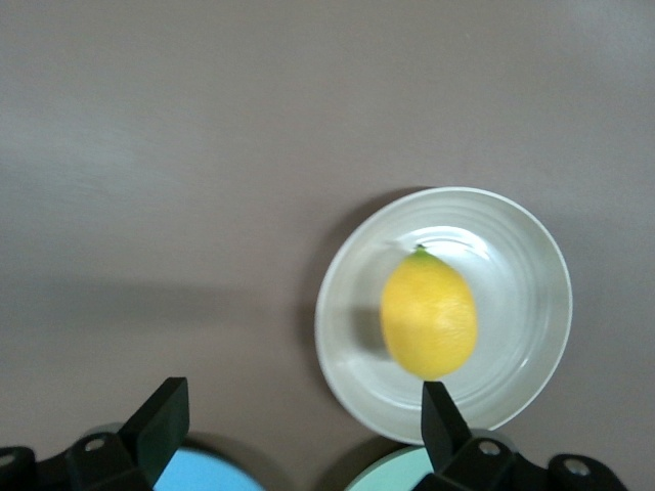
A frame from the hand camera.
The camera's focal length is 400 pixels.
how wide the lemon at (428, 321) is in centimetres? 7.1 cm
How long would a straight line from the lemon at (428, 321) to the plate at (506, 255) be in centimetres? 9.9 cm
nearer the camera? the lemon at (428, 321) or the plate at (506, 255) the lemon
